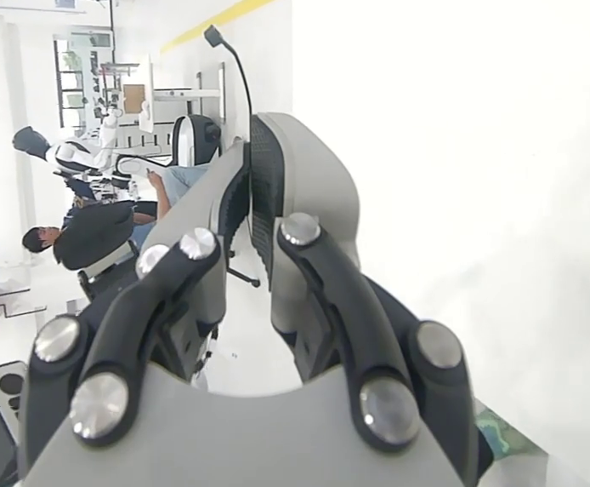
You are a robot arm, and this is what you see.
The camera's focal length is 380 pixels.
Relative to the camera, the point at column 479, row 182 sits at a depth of 35 centimetres.
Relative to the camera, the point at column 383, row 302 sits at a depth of 9 centimetres.
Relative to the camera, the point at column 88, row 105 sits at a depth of 543 centimetres.
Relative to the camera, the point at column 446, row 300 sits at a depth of 42 centimetres.
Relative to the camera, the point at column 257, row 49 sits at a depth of 210 centimetres.
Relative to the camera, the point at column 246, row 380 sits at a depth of 317 centimetres.
